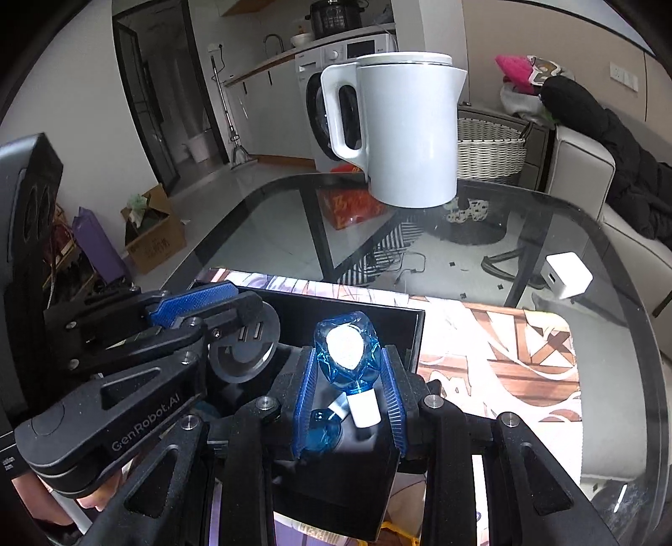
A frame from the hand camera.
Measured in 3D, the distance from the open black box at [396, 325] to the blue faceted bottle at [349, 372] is 51 millimetres.
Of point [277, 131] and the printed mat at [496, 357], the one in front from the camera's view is the printed mat at [496, 357].
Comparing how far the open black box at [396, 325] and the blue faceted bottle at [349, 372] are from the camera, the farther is the open black box.
